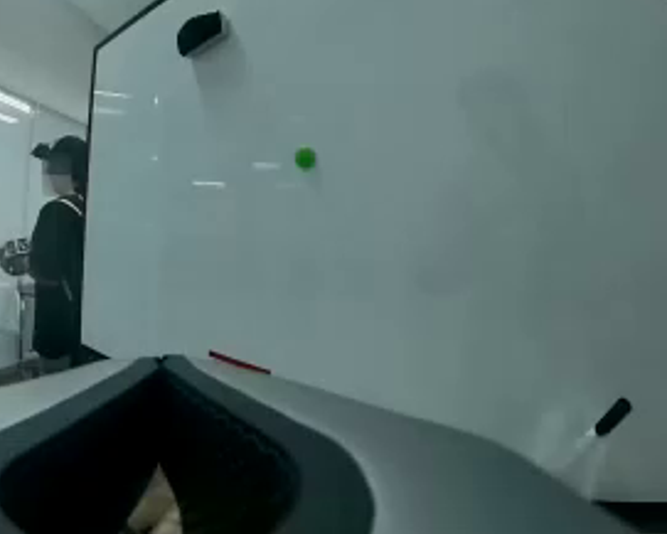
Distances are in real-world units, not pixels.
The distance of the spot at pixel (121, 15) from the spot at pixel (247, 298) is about 371 cm.
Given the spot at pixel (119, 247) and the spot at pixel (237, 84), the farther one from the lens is the spot at pixel (119, 247).
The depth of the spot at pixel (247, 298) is 61 cm.
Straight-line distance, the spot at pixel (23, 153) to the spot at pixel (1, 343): 161 cm.
